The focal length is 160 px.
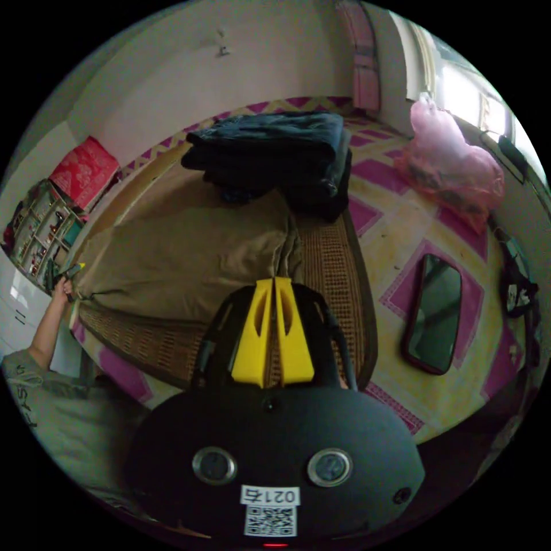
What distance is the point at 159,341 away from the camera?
253 millimetres

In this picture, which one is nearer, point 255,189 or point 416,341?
point 416,341

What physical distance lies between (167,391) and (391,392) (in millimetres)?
363

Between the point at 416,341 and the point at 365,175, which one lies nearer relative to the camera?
the point at 416,341

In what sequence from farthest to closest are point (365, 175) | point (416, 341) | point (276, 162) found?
point (365, 175), point (276, 162), point (416, 341)

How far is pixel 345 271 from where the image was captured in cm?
26.1

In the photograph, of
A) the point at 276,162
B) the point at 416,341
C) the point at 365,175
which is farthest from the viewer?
the point at 365,175

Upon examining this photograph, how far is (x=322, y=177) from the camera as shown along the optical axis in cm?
23.9

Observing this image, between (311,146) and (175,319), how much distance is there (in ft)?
1.277

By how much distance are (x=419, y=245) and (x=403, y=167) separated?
0.345 metres

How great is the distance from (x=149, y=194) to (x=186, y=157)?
530 millimetres

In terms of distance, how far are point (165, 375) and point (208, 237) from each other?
11.26 inches

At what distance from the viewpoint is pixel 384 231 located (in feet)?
0.977

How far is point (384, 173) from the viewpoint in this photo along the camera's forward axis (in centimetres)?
40.1

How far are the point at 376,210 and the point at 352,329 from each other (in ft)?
0.971

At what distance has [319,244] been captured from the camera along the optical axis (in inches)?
11.67

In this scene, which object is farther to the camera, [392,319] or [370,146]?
[370,146]

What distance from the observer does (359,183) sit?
0.386 metres

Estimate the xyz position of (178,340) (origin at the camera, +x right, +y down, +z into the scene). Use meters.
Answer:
(-0.179, 0.107, 0.250)

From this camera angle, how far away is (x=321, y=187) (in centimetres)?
25.3

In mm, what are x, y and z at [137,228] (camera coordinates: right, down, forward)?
(-495, -185, 429)

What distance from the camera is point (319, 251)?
0.952 ft

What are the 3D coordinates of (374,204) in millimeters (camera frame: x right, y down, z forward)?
(245, -193, 340)
